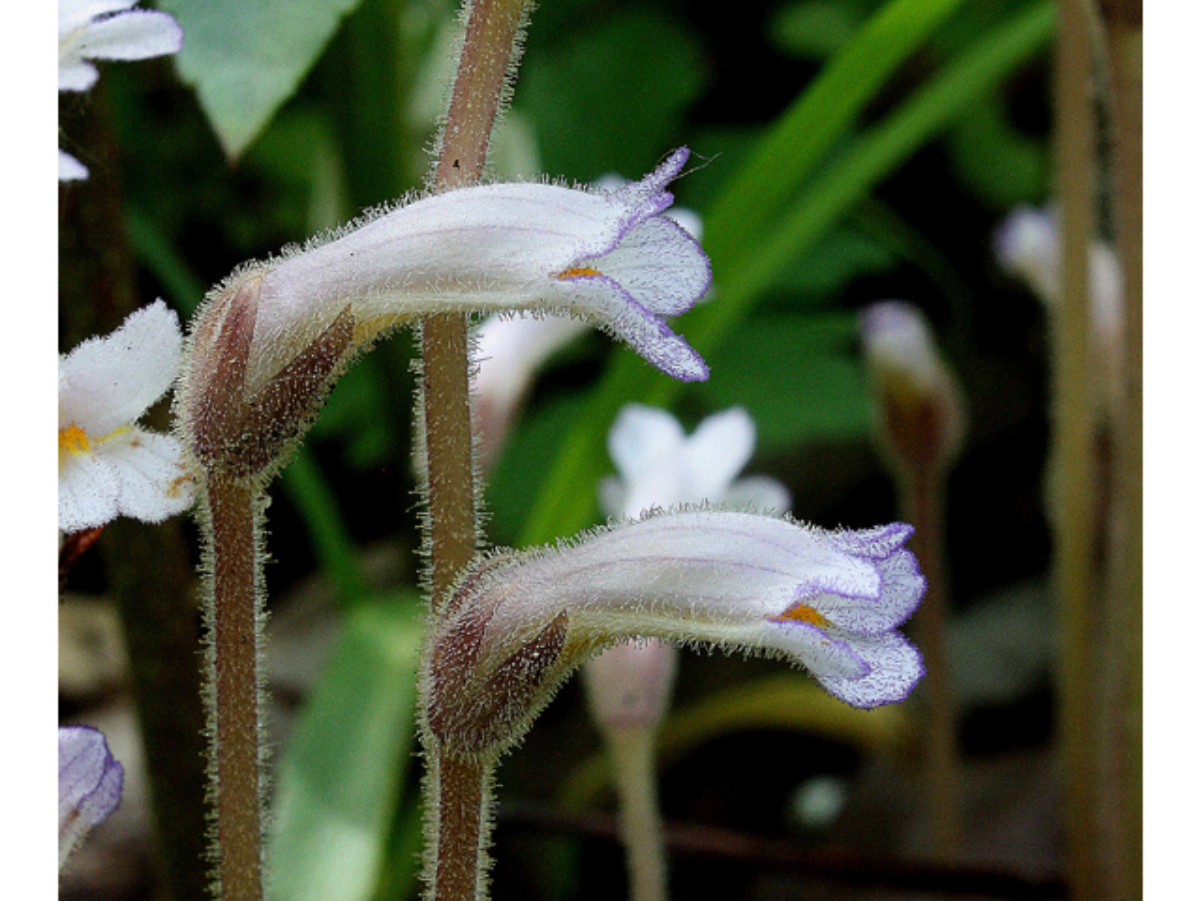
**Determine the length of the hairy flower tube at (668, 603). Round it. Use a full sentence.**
Tip to tip, the hairy flower tube at (668, 603) measures about 2 cm.

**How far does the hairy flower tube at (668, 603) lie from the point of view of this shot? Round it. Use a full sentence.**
The distance from the camera to the hairy flower tube at (668, 603) is 9 cm.

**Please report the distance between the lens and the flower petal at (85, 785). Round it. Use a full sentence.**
The range from the camera to the flower petal at (85, 785) is 9 cm.

